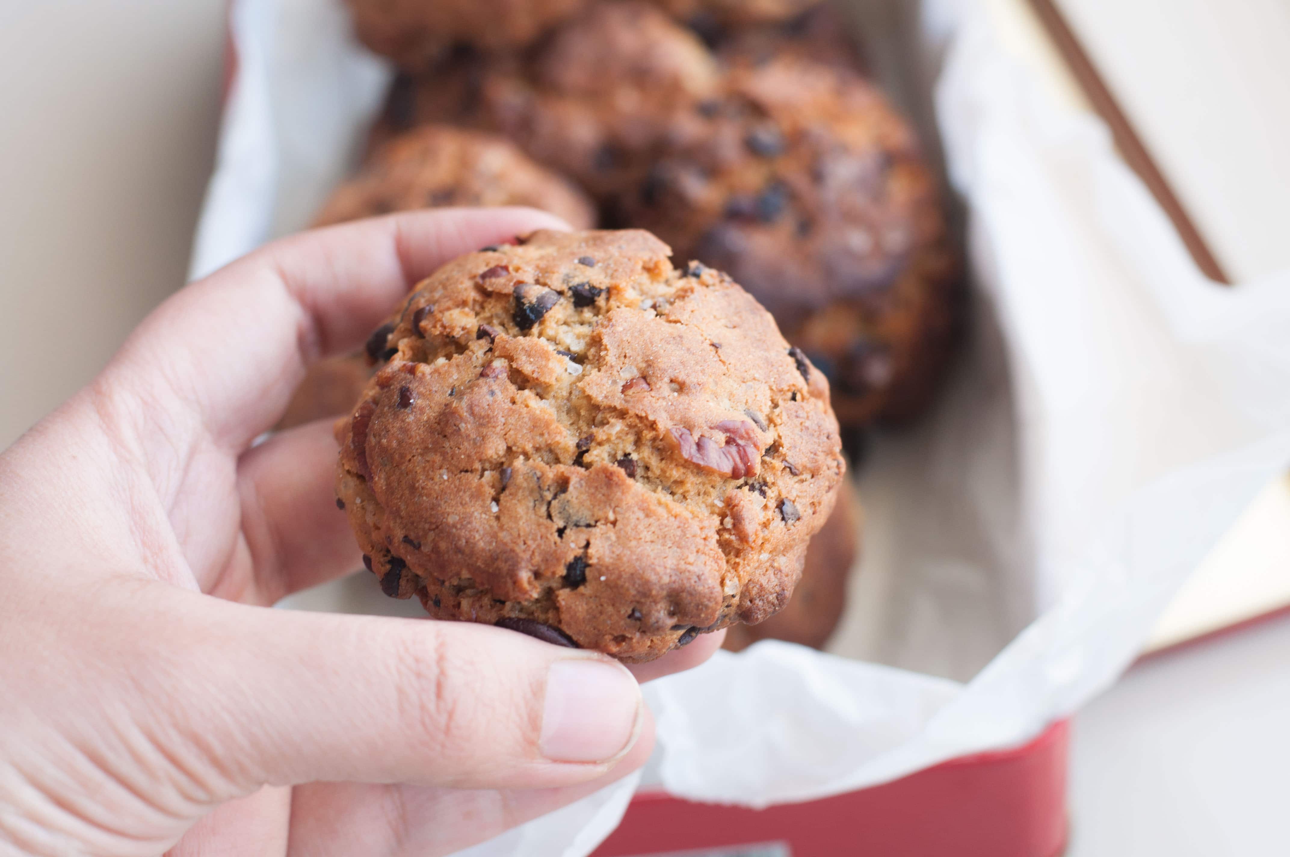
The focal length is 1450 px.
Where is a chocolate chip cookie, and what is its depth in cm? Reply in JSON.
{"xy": [588, 447], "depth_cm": 19.7}
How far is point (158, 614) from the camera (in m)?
0.18
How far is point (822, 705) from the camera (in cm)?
26.1
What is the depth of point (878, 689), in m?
0.26
